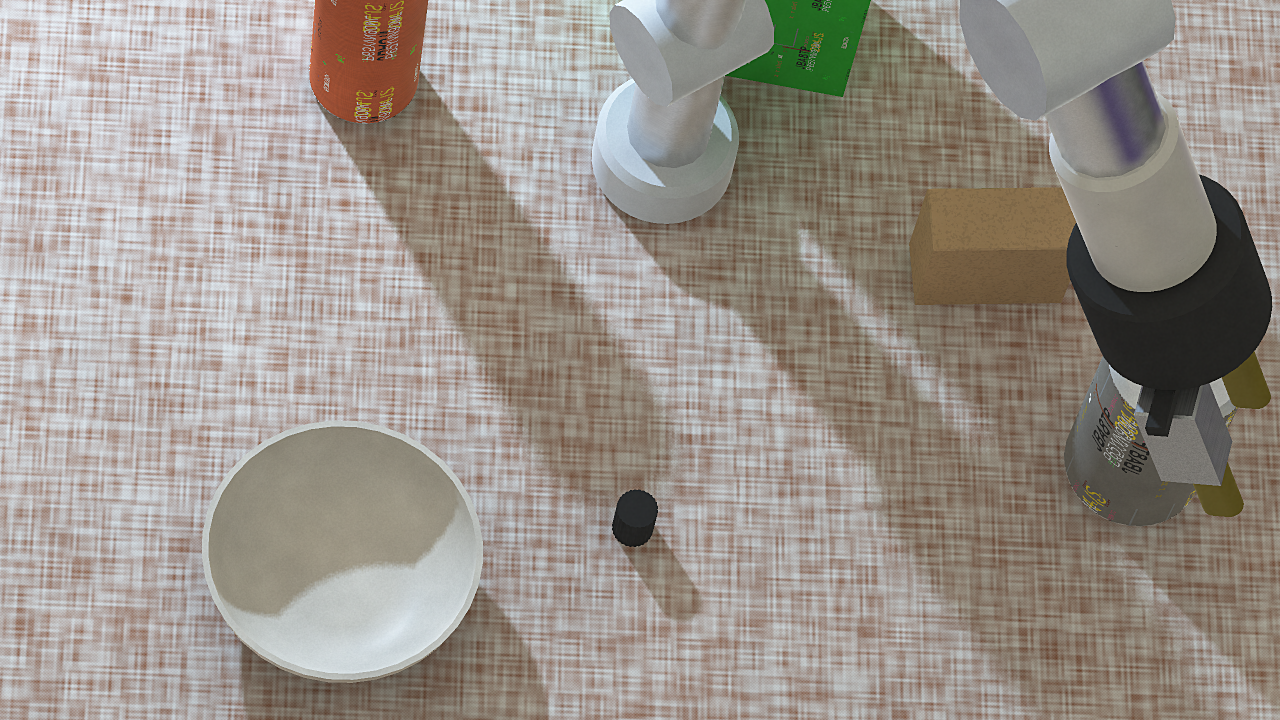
* **estimated 3D distance, the bowl at (342, 551) to the spot at (1202, 501):** 0.5 m
* **camera depth of the spot at (929, 87):** 2.4 m
* **depth at the cap at (635, 518):** 2.3 m
* **the bowl at (342, 551) distance to camera:** 2.3 m
